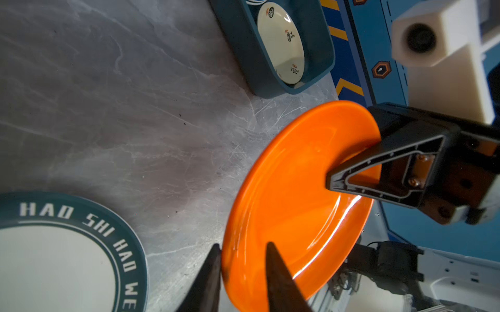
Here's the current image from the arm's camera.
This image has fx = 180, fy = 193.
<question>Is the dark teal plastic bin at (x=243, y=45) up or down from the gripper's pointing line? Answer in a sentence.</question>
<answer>Move the gripper up.</answer>
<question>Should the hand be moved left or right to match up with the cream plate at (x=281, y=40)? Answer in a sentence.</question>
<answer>Pretty sure it's right.</answer>
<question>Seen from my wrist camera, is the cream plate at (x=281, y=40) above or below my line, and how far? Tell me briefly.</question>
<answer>About 12.1 cm up.</answer>
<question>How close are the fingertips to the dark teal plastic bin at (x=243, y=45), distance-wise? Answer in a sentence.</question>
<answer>It's 26.4 cm.</answer>
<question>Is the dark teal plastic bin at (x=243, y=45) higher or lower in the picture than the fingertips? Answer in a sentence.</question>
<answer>The dark teal plastic bin at (x=243, y=45) is higher in the picture.</answer>
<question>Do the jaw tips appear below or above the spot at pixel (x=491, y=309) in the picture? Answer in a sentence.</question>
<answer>The jaw tips appear above the spot at pixel (x=491, y=309) in the picture.</answer>
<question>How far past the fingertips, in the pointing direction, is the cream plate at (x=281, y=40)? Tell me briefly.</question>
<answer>The cream plate at (x=281, y=40): 37.9 cm.</answer>
